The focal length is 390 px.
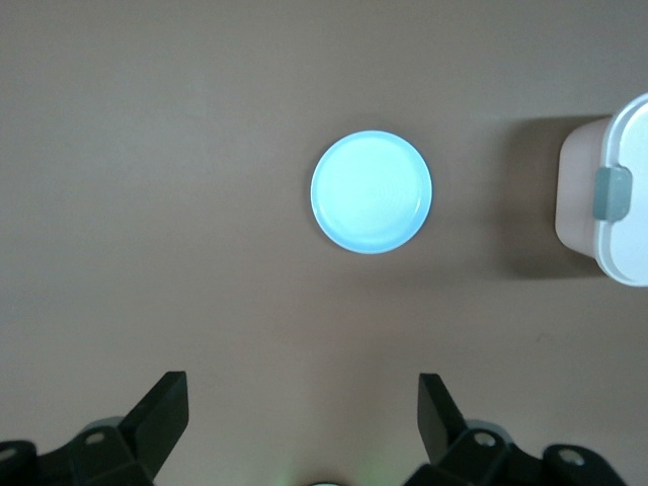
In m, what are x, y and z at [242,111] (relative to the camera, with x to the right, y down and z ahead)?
(-0.128, -0.205, 0.593)

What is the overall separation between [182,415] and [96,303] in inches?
23.40

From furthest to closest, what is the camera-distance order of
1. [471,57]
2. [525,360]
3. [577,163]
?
[525,360], [471,57], [577,163]

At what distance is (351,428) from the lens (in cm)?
69.4

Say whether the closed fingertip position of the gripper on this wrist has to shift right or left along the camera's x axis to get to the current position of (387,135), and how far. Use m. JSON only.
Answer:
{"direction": "right", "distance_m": 0.100}

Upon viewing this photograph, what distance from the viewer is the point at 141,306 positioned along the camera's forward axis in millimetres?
646

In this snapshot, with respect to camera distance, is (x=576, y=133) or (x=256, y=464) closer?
(x=576, y=133)

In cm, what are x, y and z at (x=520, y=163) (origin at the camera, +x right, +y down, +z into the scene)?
(30.5, -13.2, 61.5)

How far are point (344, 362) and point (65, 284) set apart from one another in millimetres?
480

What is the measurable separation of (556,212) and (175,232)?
23.80 inches

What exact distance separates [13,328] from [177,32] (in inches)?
21.58

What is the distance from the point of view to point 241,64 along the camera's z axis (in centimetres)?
58.1

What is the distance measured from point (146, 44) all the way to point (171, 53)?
3.8cm

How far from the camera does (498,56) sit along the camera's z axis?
58.5 cm

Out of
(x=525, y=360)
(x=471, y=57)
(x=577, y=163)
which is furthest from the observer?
(x=525, y=360)

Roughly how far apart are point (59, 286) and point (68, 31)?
38.9cm

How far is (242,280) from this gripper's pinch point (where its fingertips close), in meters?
0.49

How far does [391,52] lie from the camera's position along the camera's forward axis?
1.909ft

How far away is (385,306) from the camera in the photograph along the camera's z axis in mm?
654

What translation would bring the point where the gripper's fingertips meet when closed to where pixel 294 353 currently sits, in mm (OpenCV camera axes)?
(-46, 119, 502)

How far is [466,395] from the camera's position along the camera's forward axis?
0.69 metres

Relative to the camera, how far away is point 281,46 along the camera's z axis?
577mm

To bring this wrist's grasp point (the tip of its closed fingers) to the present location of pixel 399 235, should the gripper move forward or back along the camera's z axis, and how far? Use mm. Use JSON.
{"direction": "forward", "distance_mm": 455}

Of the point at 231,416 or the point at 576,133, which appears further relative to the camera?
the point at 231,416

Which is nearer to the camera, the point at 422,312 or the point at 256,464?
the point at 422,312

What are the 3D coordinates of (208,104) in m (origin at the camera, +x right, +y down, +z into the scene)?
(-0.180, -0.215, 0.590)

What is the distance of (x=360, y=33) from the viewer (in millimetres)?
576
